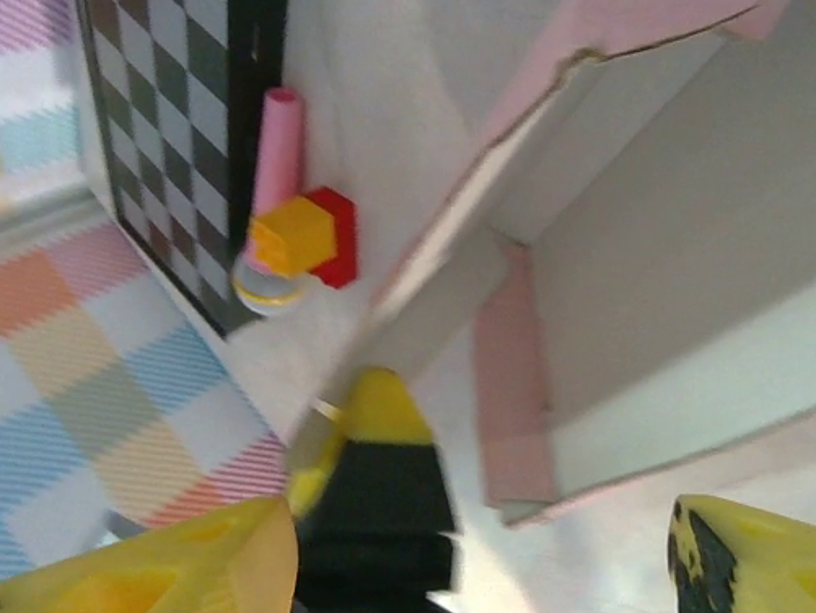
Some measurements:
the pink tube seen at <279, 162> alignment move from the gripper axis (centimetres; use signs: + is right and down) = -12.6, 3.7
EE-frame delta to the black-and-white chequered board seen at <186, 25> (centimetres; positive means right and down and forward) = -17.0, -4.6, 33.5
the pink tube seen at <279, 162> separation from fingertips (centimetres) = 36.3
